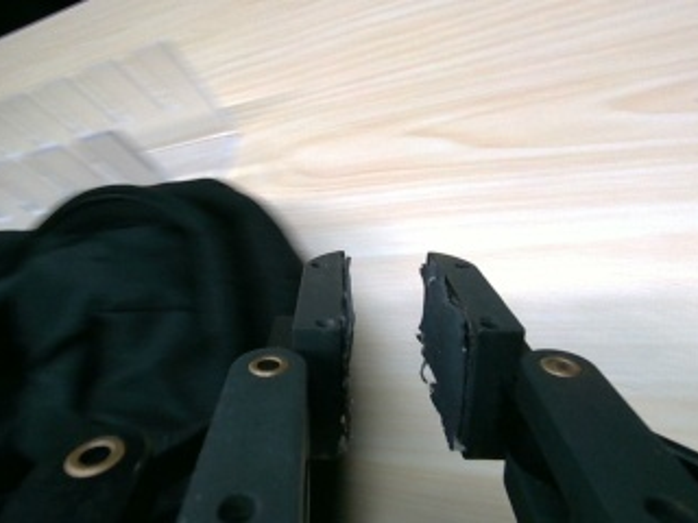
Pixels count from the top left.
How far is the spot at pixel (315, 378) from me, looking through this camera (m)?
0.077
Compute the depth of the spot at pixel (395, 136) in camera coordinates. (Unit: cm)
23.7
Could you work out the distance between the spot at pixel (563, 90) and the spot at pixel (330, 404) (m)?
0.194
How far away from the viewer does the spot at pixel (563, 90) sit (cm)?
21.1
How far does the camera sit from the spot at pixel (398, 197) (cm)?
21.6
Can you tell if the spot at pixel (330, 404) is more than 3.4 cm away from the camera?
yes
